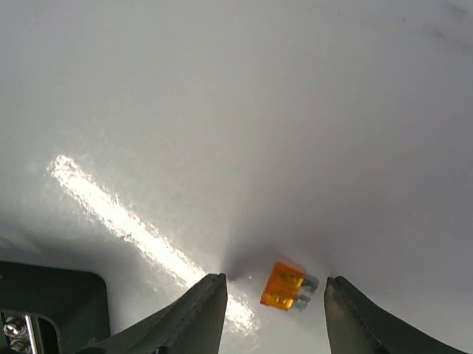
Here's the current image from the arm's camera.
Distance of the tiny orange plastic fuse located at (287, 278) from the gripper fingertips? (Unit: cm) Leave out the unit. 0.8
